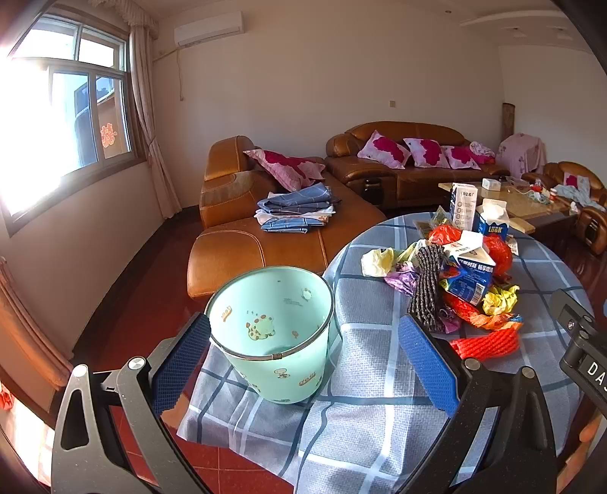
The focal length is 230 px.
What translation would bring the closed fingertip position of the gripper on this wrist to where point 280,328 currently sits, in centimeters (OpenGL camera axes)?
(-5.4, -14.8, -39.3)

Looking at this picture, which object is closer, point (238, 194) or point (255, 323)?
point (255, 323)

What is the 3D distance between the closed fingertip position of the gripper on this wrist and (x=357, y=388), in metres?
0.183

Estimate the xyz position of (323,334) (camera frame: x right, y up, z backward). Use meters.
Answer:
(0.028, -0.118, -0.313)

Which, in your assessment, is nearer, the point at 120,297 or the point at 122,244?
the point at 120,297

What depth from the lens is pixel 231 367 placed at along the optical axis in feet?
1.616

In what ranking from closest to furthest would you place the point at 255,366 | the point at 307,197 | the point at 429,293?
the point at 429,293 < the point at 255,366 < the point at 307,197

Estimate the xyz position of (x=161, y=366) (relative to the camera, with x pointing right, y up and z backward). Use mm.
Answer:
(-52, -43, -66)

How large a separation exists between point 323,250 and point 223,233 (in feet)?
1.658

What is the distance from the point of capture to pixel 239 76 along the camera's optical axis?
80.35 inches

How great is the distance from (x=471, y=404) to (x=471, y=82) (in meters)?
4.291

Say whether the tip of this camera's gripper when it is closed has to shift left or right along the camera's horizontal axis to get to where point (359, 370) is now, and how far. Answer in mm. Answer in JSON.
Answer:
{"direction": "right", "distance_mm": 67}

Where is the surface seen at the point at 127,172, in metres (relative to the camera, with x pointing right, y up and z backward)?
(-1.633, 0.709, -1.624)

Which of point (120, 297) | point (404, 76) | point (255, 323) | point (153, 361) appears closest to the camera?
point (153, 361)

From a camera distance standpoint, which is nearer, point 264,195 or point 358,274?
point 358,274

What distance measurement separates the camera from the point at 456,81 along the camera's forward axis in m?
2.226

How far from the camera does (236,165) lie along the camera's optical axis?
1389 mm

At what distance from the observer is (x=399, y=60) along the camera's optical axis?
2.104 m

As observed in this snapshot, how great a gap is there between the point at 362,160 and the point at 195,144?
1.863 m

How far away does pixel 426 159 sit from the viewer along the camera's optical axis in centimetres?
210.9

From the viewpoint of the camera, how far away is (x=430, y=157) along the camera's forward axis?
82.89 inches

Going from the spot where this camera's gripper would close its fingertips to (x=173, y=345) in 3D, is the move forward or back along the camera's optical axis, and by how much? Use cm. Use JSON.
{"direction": "back", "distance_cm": 5.3}

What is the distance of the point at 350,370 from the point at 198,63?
3057 millimetres

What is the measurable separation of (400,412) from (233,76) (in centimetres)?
295.1

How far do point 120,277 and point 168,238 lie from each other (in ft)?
2.751

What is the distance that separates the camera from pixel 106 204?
4.386 feet

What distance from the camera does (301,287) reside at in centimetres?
46.4
